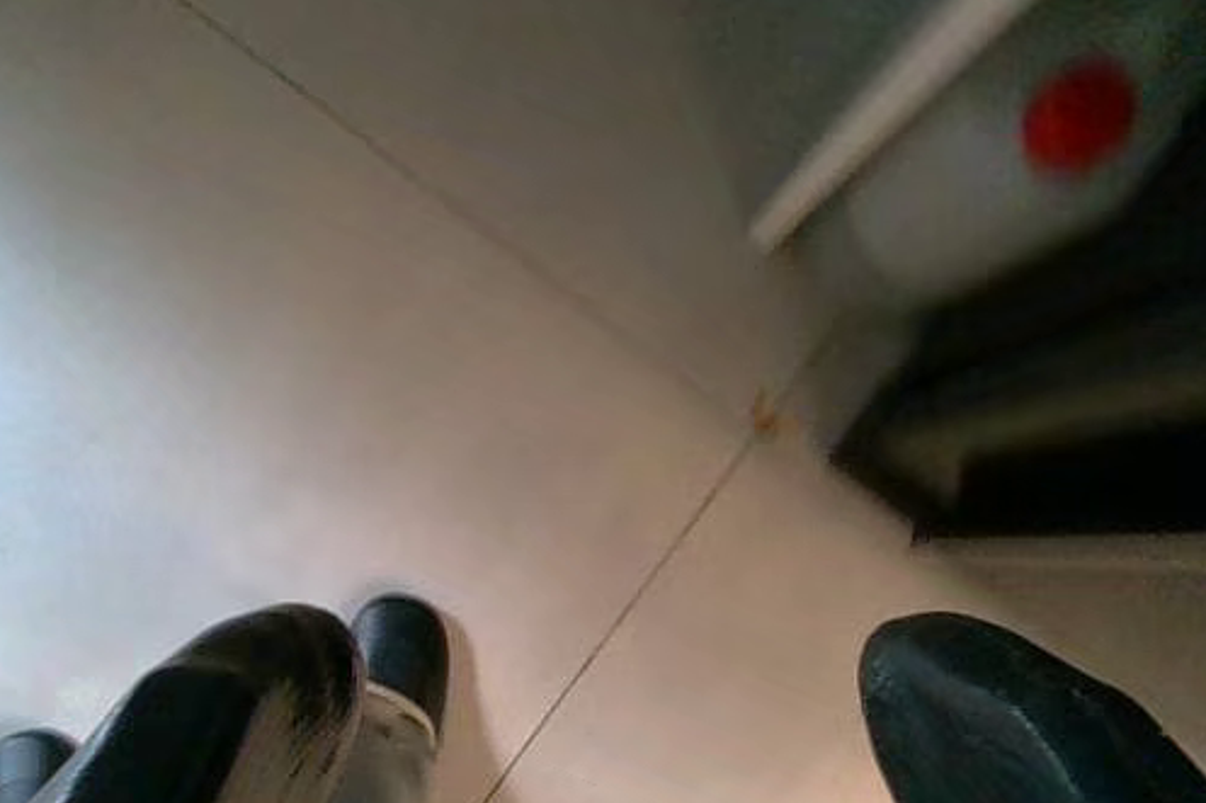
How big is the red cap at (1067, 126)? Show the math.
Real span ~ 5.7 cm
Edges: (1024, 156), (1133, 83)
Span in pixels = sqrt((1133 - 1024)**2 + (156 - 83)**2) = 131 px
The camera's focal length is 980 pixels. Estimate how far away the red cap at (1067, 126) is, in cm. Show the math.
Distance from the camera = focal length * real span / span in pixels = 980 * 5.7 / 131 = 42.6 cm
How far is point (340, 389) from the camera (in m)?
0.647
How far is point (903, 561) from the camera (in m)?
0.681
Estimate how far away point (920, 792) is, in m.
0.091
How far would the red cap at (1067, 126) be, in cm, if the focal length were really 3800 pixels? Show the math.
Distance from the camera = focal length * real span / span in pixels = 3800 * 5.7 / 131 = 165.3 cm
